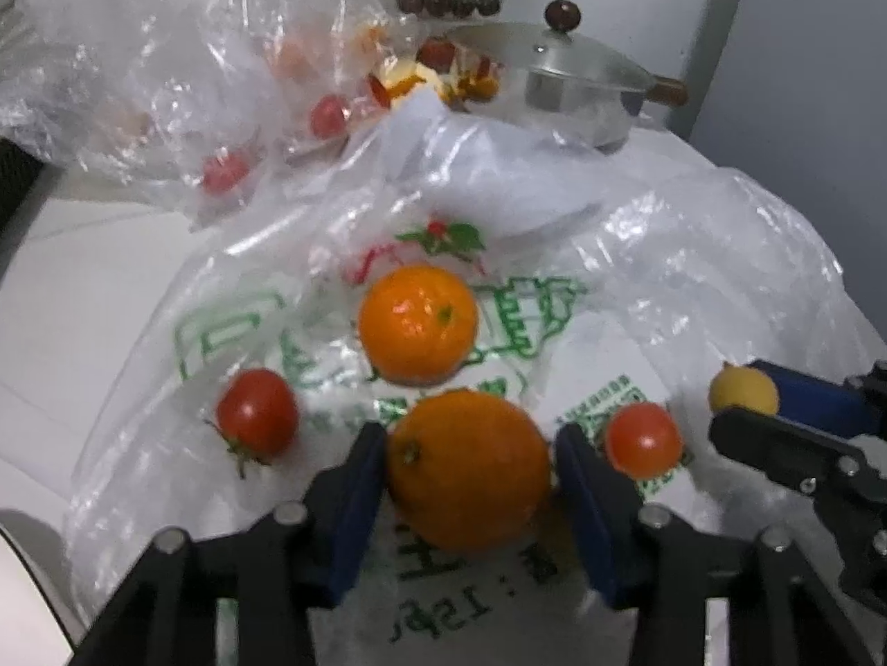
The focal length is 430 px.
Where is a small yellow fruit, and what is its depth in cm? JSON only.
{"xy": [739, 385], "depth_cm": 11.7}
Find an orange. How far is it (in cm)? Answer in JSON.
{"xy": [469, 470], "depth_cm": 9.5}
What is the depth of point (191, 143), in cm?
17.7
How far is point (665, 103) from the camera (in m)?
0.326
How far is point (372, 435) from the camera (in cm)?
10.8
